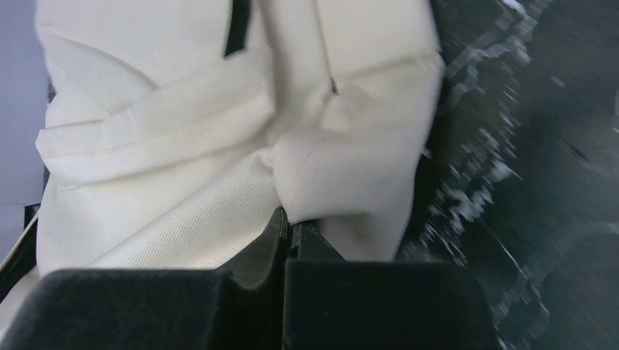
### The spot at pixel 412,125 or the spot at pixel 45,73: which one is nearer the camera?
spot at pixel 412,125

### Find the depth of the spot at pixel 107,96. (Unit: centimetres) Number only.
19.5

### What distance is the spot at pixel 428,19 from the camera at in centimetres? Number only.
14.8

